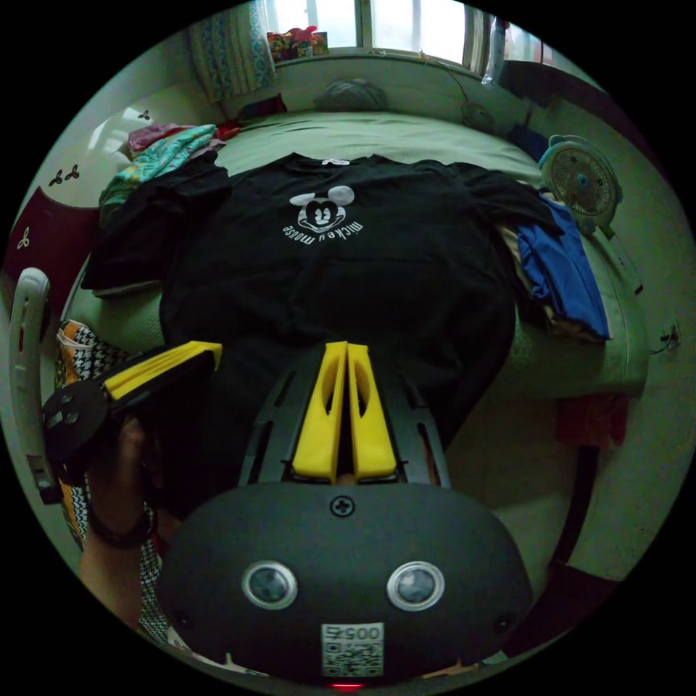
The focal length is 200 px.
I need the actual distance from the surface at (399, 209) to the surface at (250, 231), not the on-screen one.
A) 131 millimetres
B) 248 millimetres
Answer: B
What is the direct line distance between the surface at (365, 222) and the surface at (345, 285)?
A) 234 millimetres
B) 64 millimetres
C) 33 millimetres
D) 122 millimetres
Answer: D
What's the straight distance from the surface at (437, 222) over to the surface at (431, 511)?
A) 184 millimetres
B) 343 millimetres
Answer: B
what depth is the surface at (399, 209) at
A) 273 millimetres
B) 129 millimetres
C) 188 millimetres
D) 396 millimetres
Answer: A
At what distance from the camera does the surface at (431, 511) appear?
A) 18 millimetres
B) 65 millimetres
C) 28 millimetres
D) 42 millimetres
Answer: D
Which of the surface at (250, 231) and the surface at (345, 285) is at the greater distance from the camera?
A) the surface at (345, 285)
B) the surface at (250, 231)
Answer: B
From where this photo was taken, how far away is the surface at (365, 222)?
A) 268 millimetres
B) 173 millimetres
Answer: A
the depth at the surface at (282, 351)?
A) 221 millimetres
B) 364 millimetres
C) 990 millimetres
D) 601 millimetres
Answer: A
